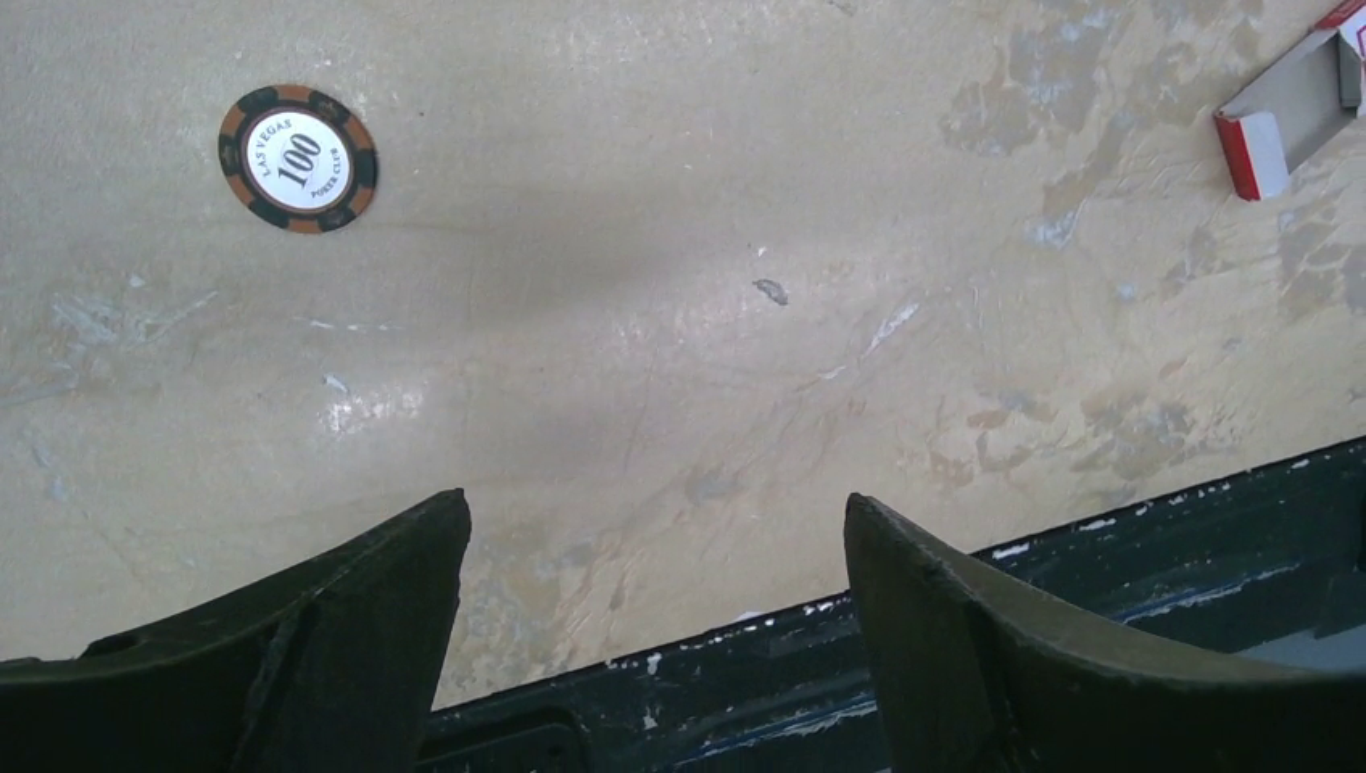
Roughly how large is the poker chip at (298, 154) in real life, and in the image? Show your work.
Physical span ≈ 3.9 cm
Endpoints: (298, 86), (298, 231)
Span in the image = 231 - 86 = 145 px
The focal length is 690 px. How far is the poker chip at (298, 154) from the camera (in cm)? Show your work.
Depth = focal length × physical span / span in the image = 690 × 3.9 / 145 = 18.6 cm
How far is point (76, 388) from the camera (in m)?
0.20
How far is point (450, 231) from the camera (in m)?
0.21
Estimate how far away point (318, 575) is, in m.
0.10
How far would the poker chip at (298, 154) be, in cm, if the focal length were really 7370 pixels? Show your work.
Depth = focal length × physical span / span in the image = 7370 × 3.9 / 145 = 198.2 cm
